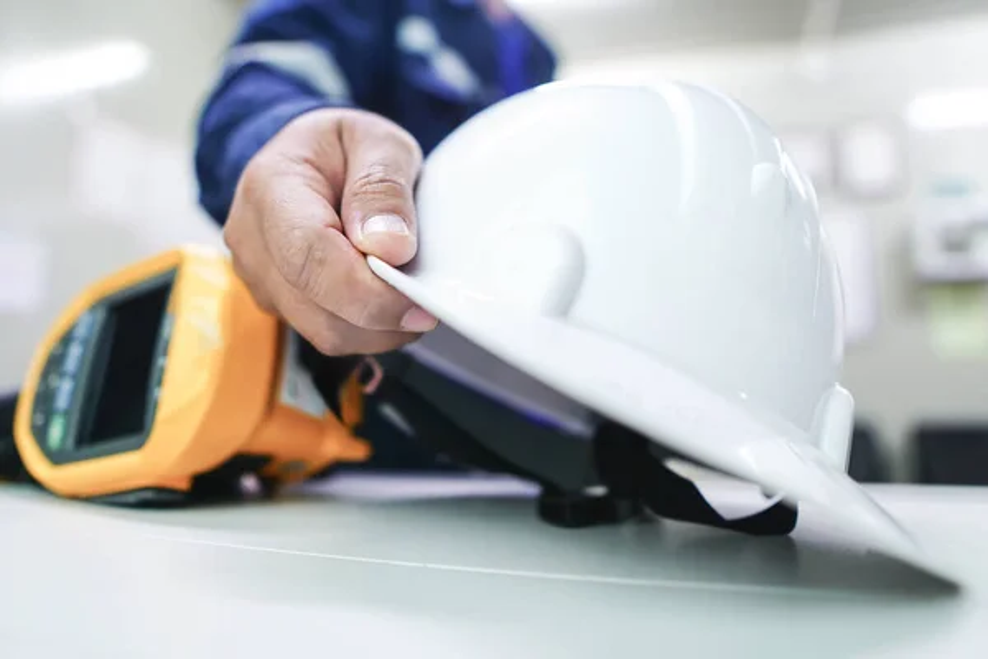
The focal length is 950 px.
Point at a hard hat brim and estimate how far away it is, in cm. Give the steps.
Pixel: (666, 411)
Endpoints: (369, 262), (952, 579)
Apparent span = √((952 - 369)² + (579 - 262)²) = 664 px
Actual span ≈ 24.6 cm
Depth = focal length × actual span / apparent span = 950 × 24.6 / 664 = 35.2 cm
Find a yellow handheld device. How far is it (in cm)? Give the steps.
Pixel: (177, 389)
Endpoints: (22, 389), (361, 392)
Apparent span = √((361 - 22)² + (392 - 389)²) = 339 px
Actual span ≈ 19.1 cm
Depth = focal length × actual span / apparent span = 950 × 19.1 / 339 = 53.5 cm
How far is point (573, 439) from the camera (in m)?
0.468
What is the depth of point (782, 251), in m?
0.408
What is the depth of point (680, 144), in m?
0.421
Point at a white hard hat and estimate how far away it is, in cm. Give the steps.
Pixel: (652, 277)
Endpoints: (460, 129), (929, 564)
Apparent span = √((929 - 460)² + (564 - 129)²) = 640 px
Actual span ≈ 26.9 cm
Depth = focal length × actual span / apparent span = 950 × 26.9 / 640 = 39.9 cm
